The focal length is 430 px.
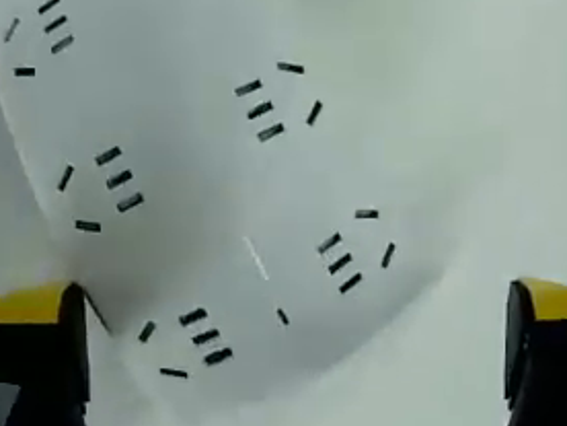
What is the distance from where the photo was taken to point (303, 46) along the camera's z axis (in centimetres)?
13.9

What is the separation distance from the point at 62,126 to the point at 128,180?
0.022 m

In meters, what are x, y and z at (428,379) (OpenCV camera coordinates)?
(0.055, 0.068, 0.157)

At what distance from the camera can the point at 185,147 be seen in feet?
0.332

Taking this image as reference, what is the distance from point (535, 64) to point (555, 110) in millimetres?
23

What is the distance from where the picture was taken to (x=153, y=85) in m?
0.099

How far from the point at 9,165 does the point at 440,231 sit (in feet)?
0.498

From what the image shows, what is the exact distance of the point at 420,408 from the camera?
0.157m

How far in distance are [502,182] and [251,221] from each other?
0.354ft

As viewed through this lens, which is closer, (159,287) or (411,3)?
(159,287)

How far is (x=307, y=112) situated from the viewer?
0.111 m

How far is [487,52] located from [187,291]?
0.143 meters

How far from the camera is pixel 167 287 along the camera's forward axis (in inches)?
4.22

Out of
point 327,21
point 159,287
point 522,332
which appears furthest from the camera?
point 327,21

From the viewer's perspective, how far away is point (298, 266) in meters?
0.110

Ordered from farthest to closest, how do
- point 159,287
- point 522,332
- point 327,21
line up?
point 327,21 → point 159,287 → point 522,332

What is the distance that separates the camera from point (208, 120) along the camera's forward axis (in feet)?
0.333

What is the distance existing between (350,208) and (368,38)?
0.068m

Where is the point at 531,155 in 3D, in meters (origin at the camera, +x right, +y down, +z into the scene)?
(0.103, -0.019, 0.160)

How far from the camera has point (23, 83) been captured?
0.097m

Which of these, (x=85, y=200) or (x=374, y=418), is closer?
(x=85, y=200)

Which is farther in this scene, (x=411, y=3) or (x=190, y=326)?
(x=411, y=3)

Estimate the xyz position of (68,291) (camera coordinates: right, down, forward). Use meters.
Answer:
(-0.057, 0.024, 0.106)
